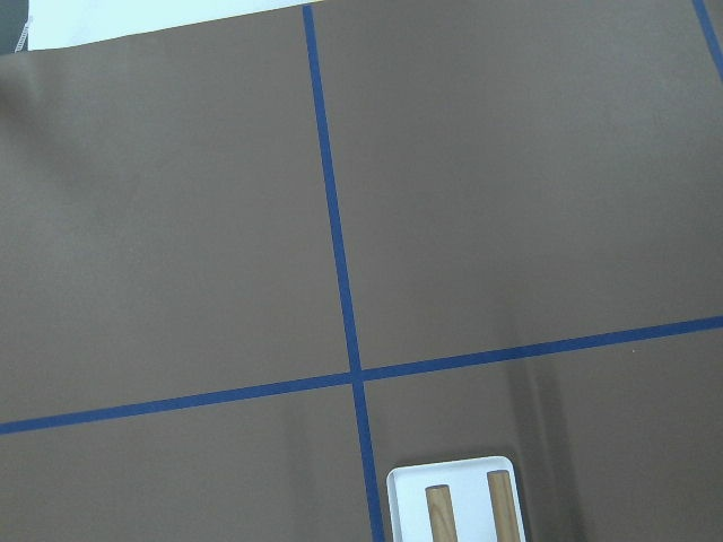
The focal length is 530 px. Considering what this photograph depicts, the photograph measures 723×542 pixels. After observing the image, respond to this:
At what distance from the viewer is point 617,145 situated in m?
0.508

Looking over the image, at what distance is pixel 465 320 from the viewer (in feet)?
1.567

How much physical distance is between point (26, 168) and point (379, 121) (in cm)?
37.1

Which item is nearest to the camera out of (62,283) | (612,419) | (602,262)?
(612,419)

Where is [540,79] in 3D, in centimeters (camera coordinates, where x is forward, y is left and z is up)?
(53.0, -18.0, 19.7)

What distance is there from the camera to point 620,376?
456mm

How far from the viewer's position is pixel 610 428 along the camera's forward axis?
447 mm

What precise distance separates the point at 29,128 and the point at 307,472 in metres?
0.462

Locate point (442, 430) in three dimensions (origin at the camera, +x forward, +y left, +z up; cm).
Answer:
(45.7, -7.0, -13.6)

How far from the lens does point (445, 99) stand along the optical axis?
532mm

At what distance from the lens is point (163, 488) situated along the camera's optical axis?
46.1 centimetres

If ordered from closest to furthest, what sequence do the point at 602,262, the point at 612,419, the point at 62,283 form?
the point at 612,419 < the point at 602,262 < the point at 62,283

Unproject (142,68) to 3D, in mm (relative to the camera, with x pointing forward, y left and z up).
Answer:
(568, 237, 223)

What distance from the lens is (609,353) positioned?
46.2 cm

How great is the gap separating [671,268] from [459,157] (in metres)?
0.219

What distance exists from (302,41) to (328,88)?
0.214 feet

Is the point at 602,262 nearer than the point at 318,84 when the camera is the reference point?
Yes

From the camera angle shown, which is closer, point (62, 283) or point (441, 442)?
point (441, 442)

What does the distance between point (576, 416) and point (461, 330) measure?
0.121 m

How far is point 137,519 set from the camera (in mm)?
456

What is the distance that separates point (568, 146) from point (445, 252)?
0.161m

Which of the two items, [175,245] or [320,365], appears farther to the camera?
[175,245]

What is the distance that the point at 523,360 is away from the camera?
0.466 meters
